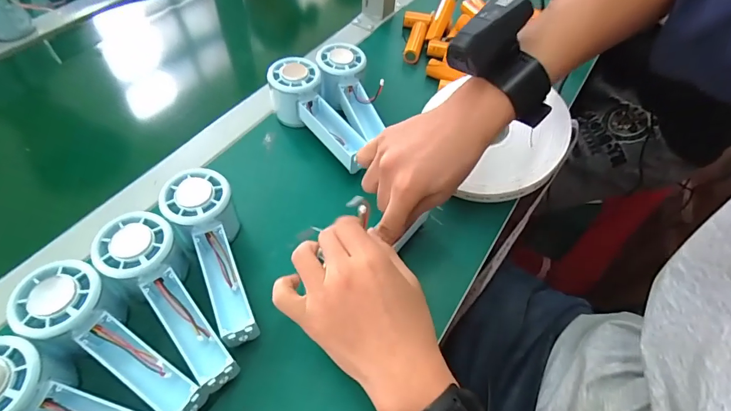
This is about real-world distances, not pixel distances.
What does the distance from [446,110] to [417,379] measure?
0.200m

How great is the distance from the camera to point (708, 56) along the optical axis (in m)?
0.277

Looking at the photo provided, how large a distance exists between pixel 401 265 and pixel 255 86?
778 millimetres

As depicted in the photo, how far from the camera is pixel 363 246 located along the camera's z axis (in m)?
0.284

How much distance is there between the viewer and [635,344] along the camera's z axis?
0.369 metres

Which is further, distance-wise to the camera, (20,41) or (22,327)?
(20,41)

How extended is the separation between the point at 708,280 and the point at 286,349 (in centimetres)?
30.8

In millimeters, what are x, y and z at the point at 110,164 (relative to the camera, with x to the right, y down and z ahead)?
(-671, -107, 1051)

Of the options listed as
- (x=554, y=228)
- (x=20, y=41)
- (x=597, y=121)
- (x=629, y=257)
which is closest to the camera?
(x=20, y=41)

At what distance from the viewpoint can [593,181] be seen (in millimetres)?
686

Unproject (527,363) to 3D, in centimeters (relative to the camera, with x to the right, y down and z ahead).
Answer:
(16.8, 16.4, 41.5)

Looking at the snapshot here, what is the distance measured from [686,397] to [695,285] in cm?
8.1

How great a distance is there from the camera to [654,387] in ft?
0.942

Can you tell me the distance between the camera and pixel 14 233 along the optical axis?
950 millimetres

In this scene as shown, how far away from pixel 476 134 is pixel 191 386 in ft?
0.907

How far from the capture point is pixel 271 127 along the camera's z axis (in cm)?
47.4

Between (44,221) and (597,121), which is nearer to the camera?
(597,121)

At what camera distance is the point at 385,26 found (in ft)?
1.961

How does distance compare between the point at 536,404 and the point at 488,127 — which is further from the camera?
the point at 536,404

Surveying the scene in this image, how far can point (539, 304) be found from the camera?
46.2 cm

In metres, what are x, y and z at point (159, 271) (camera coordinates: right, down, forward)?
(-0.161, 0.052, 0.312)

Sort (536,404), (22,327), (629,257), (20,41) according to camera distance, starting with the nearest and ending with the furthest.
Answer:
(22,327)
(536,404)
(20,41)
(629,257)

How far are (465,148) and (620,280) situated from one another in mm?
870
